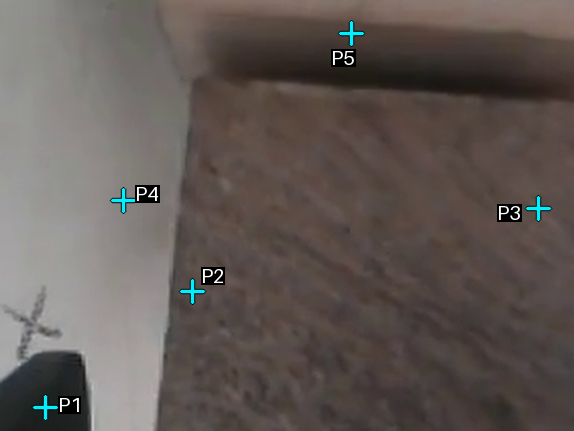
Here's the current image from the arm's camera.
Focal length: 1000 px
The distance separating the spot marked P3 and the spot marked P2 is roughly 35mm.
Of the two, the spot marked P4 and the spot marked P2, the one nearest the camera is the spot marked P2.
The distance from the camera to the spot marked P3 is 98mm.
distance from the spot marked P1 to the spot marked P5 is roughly 48mm
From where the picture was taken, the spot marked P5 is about 97mm away.
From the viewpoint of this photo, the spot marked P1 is 104mm away.
